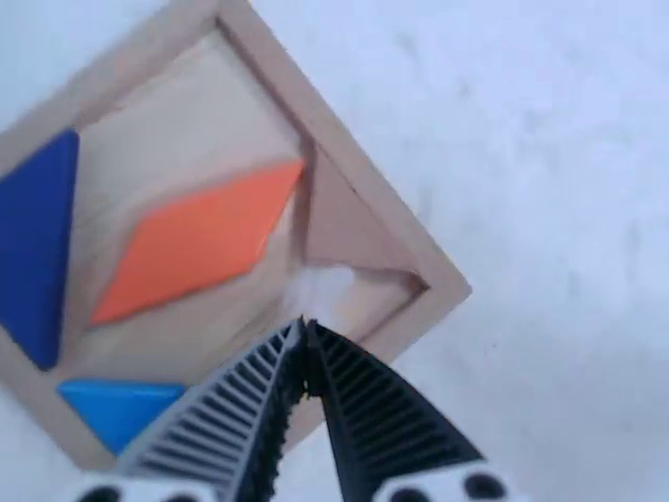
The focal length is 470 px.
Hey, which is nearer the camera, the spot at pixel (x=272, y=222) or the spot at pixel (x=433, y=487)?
the spot at pixel (x=433, y=487)
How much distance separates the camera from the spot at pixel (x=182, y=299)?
approximately 0.143 m
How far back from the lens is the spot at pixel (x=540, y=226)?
approximately 0.155 m
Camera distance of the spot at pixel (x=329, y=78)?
approximately 0.150 m
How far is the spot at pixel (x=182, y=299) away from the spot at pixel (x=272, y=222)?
approximately 0.036 m
